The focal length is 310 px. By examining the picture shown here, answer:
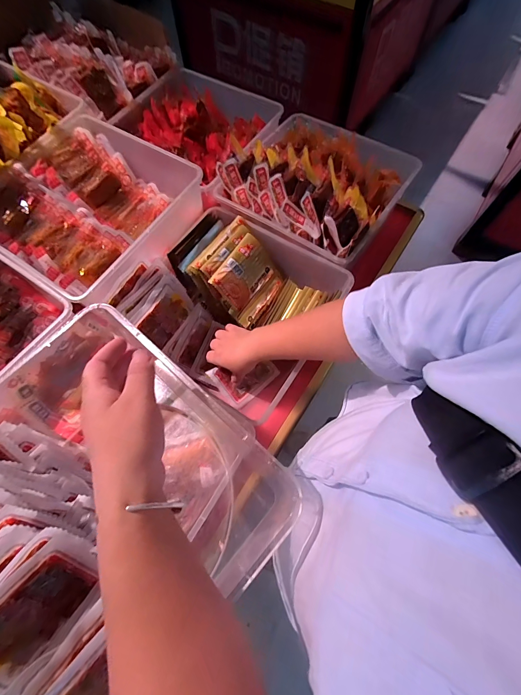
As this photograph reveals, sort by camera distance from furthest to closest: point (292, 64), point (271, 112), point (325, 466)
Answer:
point (292, 64), point (271, 112), point (325, 466)

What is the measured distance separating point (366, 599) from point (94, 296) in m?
0.47

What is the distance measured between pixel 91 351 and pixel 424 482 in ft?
1.42

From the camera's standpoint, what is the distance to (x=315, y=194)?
48.6 centimetres

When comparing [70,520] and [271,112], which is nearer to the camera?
[70,520]

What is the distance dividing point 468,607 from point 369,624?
1.94 inches

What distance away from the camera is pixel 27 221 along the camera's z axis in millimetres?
514

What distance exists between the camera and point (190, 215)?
21.67 inches

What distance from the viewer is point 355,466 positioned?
0.23 meters

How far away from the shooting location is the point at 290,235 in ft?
1.75

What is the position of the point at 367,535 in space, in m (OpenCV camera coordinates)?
(0.066, 0.116, 0.191)

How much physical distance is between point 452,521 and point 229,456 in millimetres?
273

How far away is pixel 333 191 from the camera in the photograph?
507 millimetres

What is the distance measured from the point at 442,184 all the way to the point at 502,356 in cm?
207.5

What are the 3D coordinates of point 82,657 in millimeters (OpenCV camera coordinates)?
(-137, 239, 239)

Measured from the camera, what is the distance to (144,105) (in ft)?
2.22

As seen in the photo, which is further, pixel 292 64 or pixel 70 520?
pixel 292 64

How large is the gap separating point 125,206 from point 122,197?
2.7 cm

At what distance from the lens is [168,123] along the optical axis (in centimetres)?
71.2

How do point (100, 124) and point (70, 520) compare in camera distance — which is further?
point (100, 124)

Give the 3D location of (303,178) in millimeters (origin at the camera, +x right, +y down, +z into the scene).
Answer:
(68, -271, 495)

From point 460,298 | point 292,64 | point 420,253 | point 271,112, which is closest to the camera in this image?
point 460,298

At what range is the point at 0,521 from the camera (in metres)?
0.25
